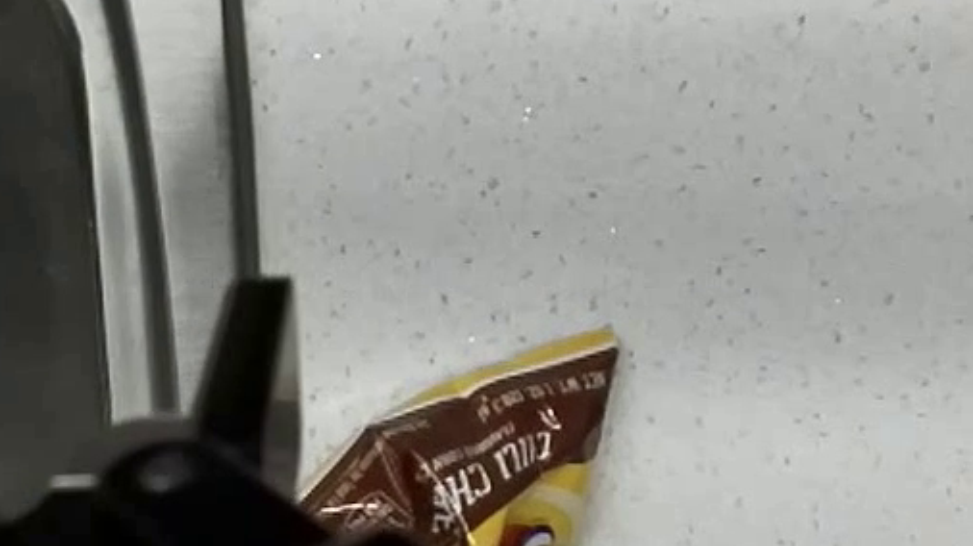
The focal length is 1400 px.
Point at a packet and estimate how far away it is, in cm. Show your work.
Position in the image: (497, 450)
Edges: (352, 441), (590, 481)
Apparent size = sqrt((590 - 352)^2 + (481 - 441)^2) = 241 px
True size: about 7.7 cm
Depth = focal length * true size / apparent size = 1400 * 7.7 / 241 = 44.7 cm
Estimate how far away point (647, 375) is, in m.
0.457
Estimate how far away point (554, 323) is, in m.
0.450
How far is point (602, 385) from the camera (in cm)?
44.1
